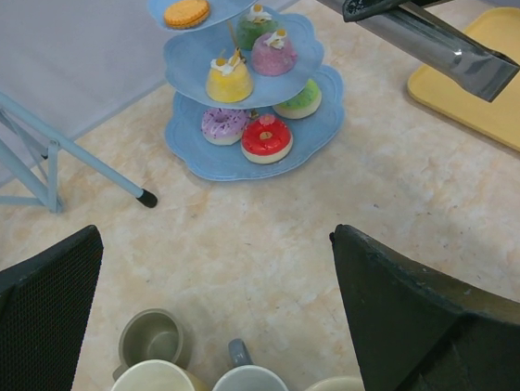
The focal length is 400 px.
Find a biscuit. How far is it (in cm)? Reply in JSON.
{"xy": [186, 13], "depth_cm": 40.4}
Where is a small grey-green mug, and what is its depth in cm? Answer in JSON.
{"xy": [154, 338], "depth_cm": 43.0}
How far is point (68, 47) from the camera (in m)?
0.611
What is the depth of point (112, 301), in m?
0.483
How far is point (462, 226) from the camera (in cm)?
42.8
